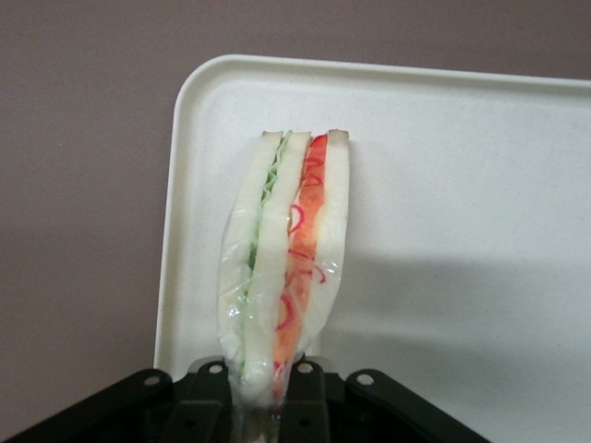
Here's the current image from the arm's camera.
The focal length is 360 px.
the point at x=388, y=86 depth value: 20 cm
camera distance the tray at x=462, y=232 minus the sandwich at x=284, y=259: 5 cm
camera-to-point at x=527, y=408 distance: 20 cm
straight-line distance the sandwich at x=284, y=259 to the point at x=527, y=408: 17 cm
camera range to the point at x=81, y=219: 23 cm
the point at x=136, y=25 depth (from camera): 21 cm
